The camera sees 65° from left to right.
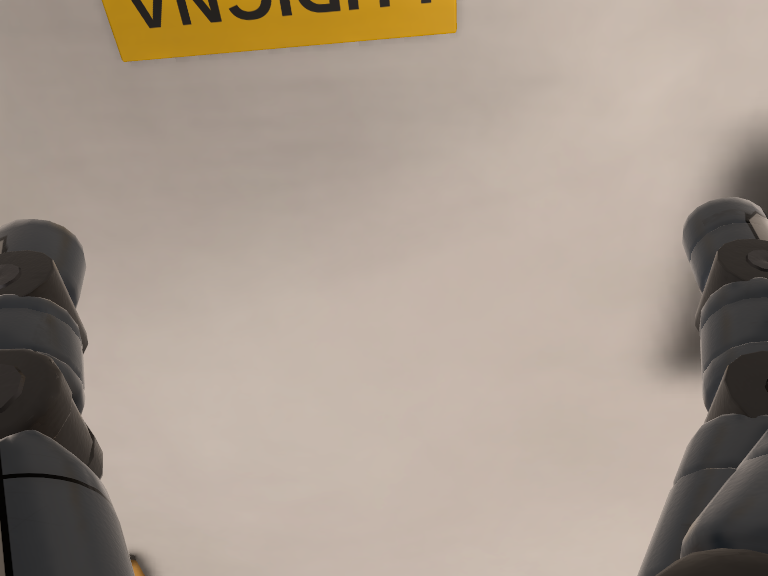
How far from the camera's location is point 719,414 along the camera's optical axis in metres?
0.087

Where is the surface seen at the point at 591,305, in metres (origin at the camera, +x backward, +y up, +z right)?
(-0.312, -0.009, 0.106)

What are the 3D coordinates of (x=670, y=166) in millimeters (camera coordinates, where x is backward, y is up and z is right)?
(-264, 53, 125)

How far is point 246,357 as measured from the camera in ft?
1.100

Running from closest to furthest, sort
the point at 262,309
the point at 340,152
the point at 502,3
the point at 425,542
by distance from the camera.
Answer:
the point at 502,3
the point at 340,152
the point at 262,309
the point at 425,542

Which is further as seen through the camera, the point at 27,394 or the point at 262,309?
the point at 262,309

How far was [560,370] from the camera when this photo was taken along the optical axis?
13.39 inches

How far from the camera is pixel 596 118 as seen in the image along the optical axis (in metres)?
0.251

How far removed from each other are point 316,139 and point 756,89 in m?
0.179

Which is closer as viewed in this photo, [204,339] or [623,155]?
[623,155]

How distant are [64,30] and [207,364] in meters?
0.179

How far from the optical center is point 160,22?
0.745ft

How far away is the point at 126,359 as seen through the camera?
337 millimetres

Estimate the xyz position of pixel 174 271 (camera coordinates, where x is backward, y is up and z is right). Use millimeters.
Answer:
(-300, 8, -103)

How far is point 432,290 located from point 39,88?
19.3 cm

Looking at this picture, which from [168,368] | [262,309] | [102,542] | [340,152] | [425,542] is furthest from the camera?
[425,542]

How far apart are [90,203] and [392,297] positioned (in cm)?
14.8

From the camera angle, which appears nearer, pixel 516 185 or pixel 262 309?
pixel 516 185

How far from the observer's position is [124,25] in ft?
0.747

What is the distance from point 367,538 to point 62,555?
0.410 meters

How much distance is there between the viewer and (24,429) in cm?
8.3

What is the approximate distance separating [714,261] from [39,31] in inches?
9.62

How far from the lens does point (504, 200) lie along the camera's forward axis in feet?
0.901
